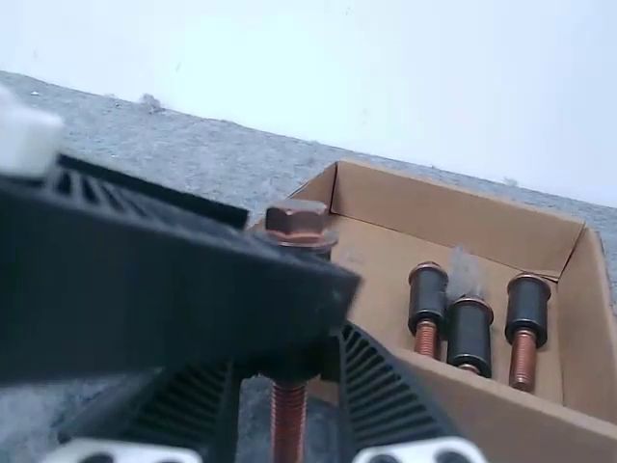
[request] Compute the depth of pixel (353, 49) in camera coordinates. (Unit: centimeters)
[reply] ~40.2 centimeters
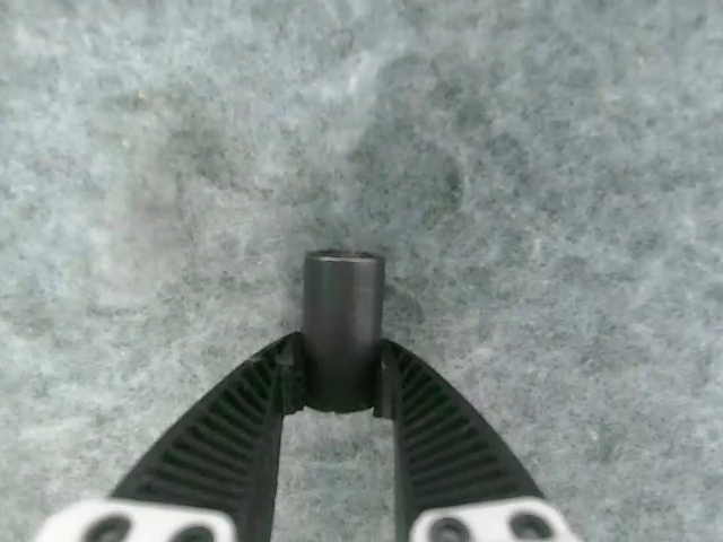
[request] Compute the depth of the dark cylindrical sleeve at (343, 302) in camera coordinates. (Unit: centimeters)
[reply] ~11.4 centimeters
